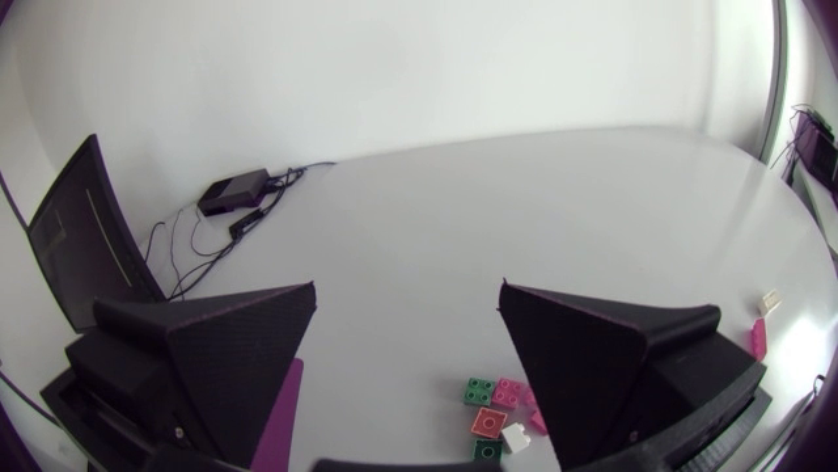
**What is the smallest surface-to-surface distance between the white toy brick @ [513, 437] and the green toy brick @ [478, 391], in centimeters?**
4.0 centimeters.

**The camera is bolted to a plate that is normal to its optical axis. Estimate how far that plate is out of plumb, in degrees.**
44 degrees.

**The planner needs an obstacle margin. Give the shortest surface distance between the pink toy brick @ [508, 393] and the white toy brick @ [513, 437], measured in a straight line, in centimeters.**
2.6 centimeters.

